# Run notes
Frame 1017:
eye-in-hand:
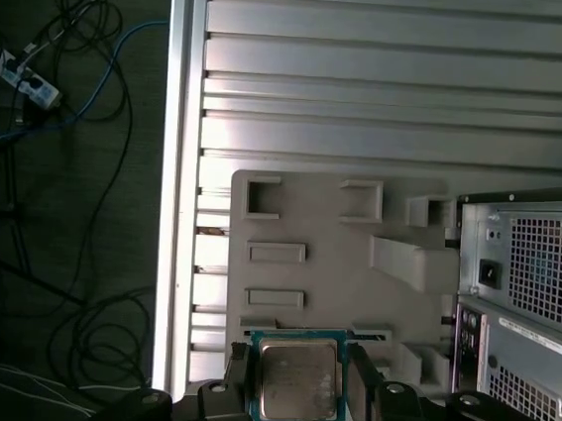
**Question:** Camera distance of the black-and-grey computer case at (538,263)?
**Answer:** It's about 310 millimeters away.

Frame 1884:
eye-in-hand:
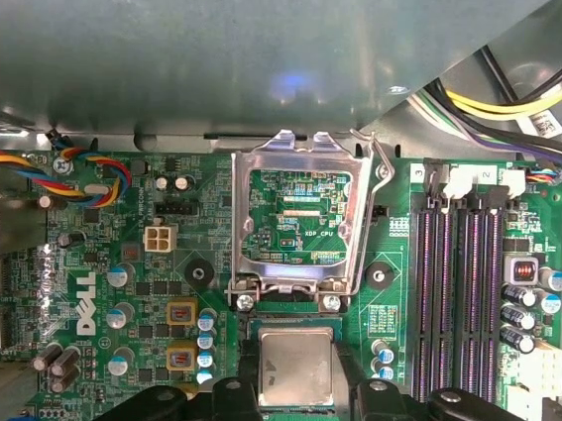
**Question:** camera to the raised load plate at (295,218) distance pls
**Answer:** Estimated at 163 millimeters.

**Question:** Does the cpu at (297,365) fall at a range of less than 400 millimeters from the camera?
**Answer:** Yep.

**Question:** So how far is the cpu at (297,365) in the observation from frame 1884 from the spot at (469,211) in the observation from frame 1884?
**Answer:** Straight line: 93 millimeters.

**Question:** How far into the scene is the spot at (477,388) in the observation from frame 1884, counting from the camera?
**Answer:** About 163 millimeters from the camera.

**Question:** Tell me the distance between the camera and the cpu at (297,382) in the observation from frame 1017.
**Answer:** 151 millimeters or so.

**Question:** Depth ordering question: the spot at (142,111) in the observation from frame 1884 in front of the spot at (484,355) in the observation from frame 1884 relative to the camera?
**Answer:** Yep.

